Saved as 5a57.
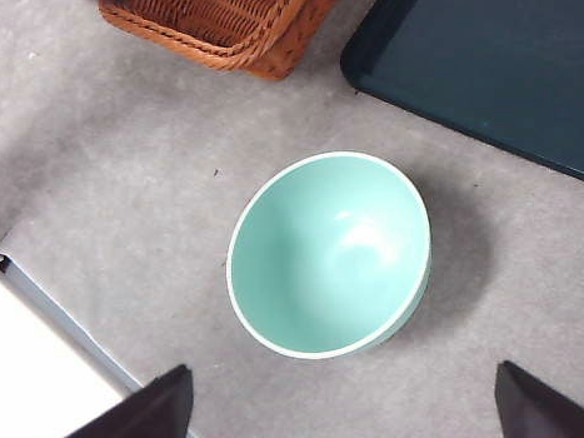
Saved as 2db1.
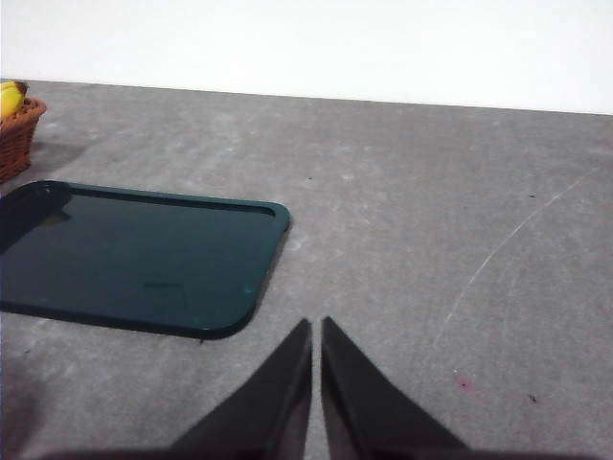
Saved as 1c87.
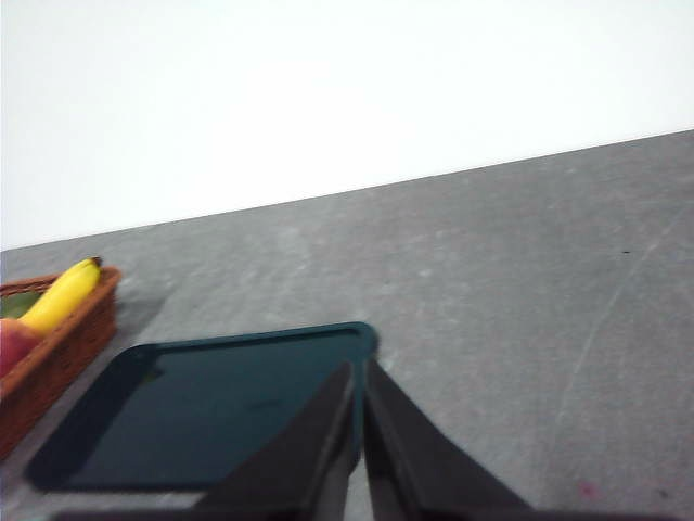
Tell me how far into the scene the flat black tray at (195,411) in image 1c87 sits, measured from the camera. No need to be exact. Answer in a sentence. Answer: The camera is 395 mm from the flat black tray at (195,411) in image 1c87.
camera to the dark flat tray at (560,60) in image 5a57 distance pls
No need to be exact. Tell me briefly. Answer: 343 mm from the camera.
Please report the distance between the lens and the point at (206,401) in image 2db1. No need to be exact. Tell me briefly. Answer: 235 mm.
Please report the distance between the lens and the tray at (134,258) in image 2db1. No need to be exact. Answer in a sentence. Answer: The depth is 334 mm.
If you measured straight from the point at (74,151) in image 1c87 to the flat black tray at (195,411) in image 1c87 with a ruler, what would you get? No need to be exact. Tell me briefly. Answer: Straight line: 574 mm.
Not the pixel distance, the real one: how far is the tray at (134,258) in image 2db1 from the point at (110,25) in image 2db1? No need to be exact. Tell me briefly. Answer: Somewhere around 513 mm.
